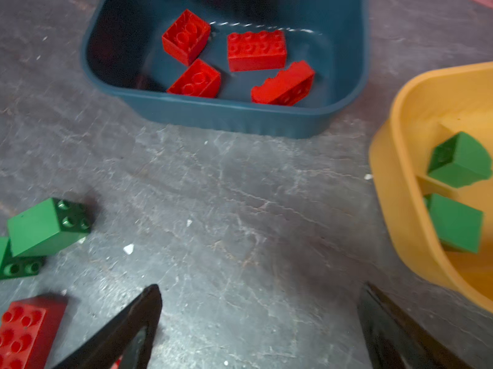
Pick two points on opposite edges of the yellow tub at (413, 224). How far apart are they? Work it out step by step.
Actual size ~ 15.5 cm
Edges: (462, 66), (462, 294)
Size in the image = 294 - 66 = 228 px
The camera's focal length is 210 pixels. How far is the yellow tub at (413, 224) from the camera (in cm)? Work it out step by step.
Distance from the camera = focal length * actual size / size in the image = 210 * 15.5 / 228 = 14.3 cm
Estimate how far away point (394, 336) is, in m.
0.071
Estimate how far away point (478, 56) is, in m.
0.244
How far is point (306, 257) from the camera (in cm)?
18.9
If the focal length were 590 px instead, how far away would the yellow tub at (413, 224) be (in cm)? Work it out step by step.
Distance from the camera = focal length * actual size / size in the image = 590 * 15.5 / 228 = 40.1 cm
